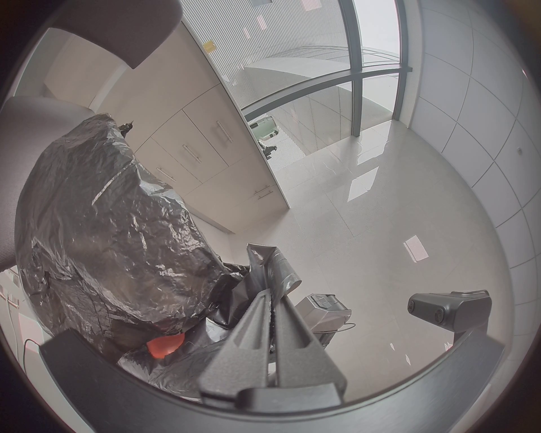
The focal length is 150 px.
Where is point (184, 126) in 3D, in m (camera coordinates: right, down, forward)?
(-0.433, -0.458, 0.603)

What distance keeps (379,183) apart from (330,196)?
0.560 m

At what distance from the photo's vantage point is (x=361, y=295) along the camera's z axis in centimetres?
95.5

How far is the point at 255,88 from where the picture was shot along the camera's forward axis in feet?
3.195

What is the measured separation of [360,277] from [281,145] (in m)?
1.517

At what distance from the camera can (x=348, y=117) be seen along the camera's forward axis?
1427mm

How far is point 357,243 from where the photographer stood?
1135 millimetres

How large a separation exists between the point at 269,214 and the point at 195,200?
0.757 meters

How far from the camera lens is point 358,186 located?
1353 millimetres

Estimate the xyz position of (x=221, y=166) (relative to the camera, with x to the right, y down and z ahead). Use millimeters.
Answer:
(-313, -322, 884)

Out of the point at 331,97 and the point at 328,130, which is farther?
the point at 328,130

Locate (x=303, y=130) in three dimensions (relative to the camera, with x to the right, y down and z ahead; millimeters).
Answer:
(371, -950, 1446)

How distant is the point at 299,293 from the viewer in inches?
44.28

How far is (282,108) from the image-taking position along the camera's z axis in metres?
1.153

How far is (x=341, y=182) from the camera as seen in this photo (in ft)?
4.748

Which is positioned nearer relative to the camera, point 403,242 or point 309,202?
point 403,242

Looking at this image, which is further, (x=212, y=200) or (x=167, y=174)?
(x=212, y=200)

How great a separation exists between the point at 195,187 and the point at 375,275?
152.9 centimetres

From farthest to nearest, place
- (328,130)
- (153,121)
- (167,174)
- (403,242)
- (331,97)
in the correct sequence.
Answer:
(328,130) > (331,97) > (403,242) > (167,174) > (153,121)

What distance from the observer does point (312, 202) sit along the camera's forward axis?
4.820 ft

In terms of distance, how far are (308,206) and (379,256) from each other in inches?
32.16

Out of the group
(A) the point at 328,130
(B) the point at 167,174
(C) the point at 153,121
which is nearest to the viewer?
(C) the point at 153,121

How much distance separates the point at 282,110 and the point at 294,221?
3.532 feet
